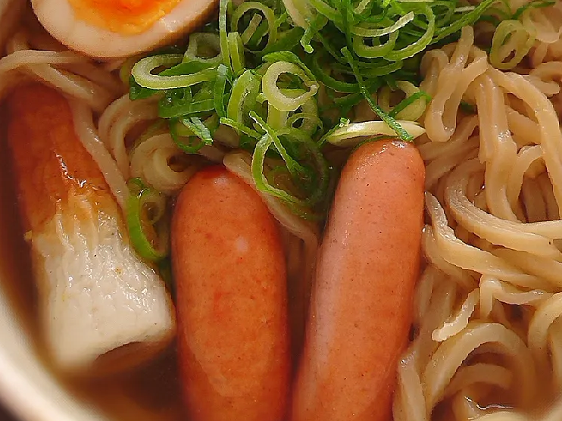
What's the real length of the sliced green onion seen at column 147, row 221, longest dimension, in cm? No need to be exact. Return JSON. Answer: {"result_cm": 2}
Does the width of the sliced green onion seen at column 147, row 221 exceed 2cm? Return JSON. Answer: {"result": false}
